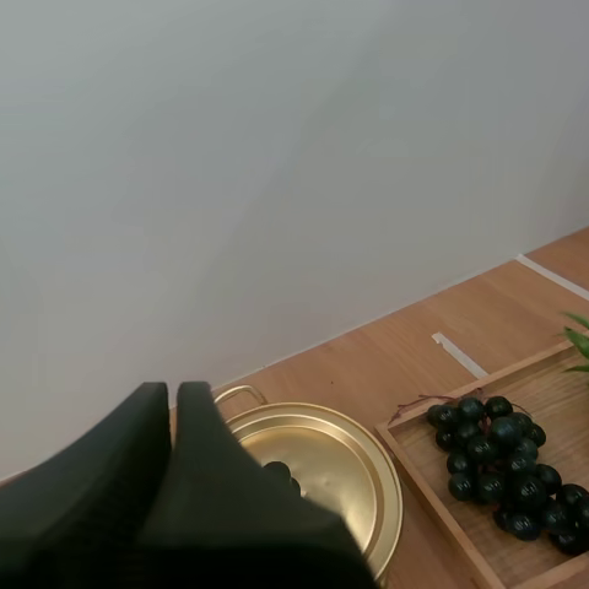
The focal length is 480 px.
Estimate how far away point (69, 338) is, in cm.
45.9
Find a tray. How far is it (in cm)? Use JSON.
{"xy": [558, 398], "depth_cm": 42.1}
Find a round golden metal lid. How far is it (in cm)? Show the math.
Pixel: (342, 471)
Edge pixels: (271, 405), (400, 531)
Size in pixels = √((400 - 271)² + (531 - 405)²) = 180 px
Physical size ≈ 14.1 cm
Distance from the camera = focal length · physical size / size in pixels = 480 · 14.1 / 180 = 37.6 cm
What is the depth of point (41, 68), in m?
0.336
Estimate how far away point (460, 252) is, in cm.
56.1
